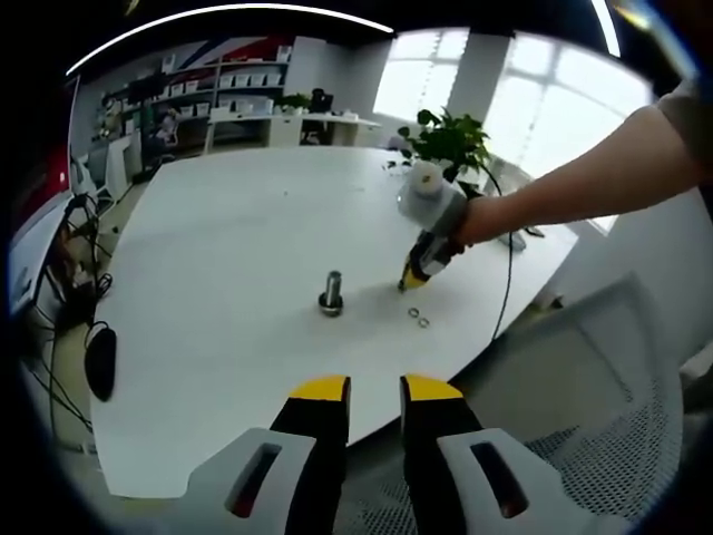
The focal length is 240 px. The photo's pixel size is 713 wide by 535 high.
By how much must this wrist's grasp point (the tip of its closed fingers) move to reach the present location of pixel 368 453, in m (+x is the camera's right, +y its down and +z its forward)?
(-0.002, 0.148, 0.080)

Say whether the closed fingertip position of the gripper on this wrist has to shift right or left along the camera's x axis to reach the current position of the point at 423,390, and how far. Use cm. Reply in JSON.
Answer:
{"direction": "right", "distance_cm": 2.4}

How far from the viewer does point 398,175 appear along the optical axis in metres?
0.955

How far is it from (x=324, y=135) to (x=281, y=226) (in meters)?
3.716

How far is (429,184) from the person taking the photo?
24.4 centimetres

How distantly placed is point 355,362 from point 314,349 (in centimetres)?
5.6

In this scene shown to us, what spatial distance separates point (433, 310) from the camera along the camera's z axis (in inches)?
15.33

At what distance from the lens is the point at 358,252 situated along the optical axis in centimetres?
46.6

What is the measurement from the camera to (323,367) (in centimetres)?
27.2

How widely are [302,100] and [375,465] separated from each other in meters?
3.603

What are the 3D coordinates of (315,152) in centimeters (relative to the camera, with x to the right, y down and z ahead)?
(-27.2, -58.3, 101.7)

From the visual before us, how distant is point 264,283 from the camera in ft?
1.145

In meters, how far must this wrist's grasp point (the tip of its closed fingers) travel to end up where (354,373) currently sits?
0.169

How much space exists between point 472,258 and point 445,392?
53.1 cm

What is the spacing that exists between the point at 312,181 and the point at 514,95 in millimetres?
2707

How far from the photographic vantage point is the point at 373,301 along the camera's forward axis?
14.78 inches

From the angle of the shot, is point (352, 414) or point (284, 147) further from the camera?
point (284, 147)

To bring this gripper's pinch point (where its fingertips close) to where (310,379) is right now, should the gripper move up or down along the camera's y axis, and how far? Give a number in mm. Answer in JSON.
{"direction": "down", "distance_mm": 76}

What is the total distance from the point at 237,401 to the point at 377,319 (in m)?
0.227

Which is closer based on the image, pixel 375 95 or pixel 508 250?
pixel 508 250

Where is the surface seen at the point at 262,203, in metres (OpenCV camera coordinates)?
(-0.278, -0.175, 0.536)

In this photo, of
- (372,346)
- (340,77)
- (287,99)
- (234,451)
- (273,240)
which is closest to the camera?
(234,451)

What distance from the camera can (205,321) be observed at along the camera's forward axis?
0.879 ft

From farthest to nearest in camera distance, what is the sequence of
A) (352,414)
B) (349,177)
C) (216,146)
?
(216,146) → (349,177) → (352,414)

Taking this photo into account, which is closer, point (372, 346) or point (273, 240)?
point (372, 346)

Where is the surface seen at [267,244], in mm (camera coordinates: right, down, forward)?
(-200, -54, 421)

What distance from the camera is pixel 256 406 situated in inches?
8.31
